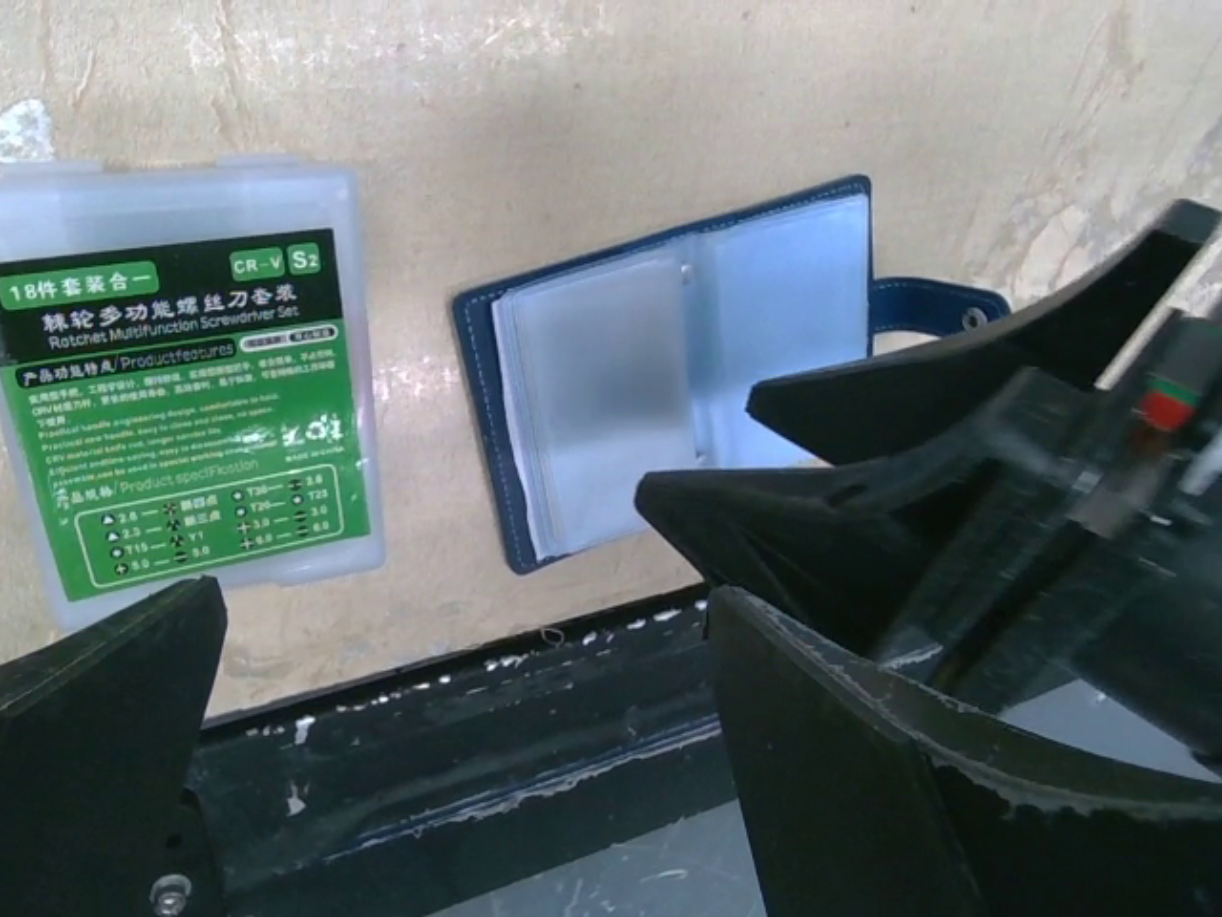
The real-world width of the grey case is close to 8.2 centimeters.
